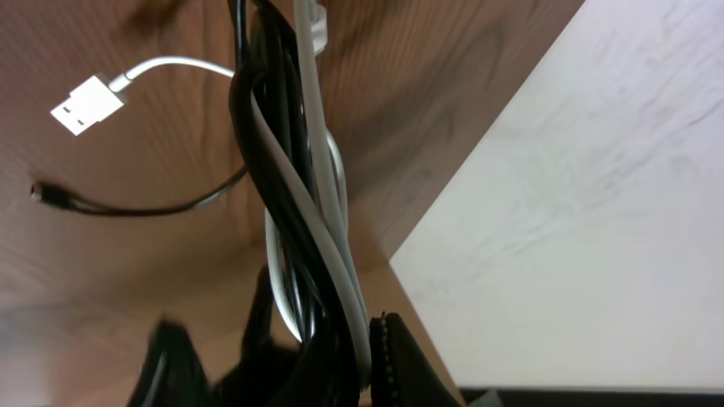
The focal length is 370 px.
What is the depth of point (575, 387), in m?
0.53
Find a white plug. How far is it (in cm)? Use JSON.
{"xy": [94, 102], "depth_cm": 19.5}
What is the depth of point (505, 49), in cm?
33.6
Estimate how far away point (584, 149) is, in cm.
38.2
